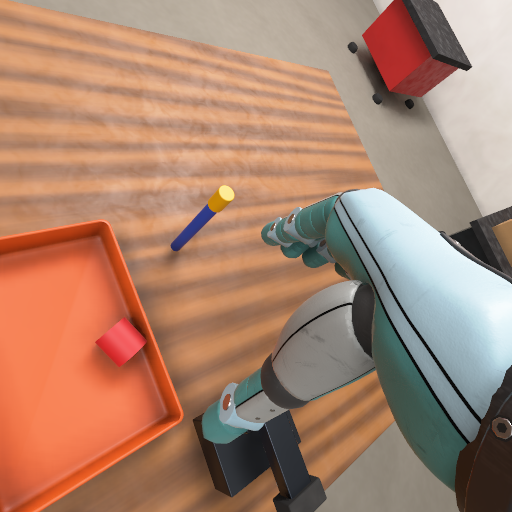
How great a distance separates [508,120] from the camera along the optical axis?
3.11 metres

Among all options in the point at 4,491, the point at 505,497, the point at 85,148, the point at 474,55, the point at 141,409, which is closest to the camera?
the point at 505,497

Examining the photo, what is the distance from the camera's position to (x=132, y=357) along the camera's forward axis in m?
0.41

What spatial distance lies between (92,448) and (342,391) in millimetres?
400

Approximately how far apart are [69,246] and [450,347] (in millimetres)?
444

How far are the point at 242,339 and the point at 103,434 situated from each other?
0.713 ft

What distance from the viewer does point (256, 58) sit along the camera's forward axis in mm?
774

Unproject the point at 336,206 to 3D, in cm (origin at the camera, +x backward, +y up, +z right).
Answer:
(-13.4, 2.0, 3.3)

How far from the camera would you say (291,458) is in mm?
378

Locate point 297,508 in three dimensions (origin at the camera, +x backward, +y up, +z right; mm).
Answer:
(-357, -276, 45)

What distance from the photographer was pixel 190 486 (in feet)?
1.32

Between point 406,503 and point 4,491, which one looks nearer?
point 4,491

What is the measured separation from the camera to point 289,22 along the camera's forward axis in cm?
261.2

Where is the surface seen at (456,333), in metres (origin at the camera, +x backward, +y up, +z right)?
(-0.069, -0.016, 0.042)

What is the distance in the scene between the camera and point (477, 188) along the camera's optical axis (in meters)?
3.42

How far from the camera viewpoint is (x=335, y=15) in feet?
10.27

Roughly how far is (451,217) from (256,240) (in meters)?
3.04

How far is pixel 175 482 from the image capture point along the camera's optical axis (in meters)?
0.40

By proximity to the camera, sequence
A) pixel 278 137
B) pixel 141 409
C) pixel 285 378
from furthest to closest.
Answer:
pixel 278 137 → pixel 141 409 → pixel 285 378

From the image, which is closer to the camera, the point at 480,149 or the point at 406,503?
the point at 406,503

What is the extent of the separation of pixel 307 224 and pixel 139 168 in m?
0.42

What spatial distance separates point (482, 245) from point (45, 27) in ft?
6.42
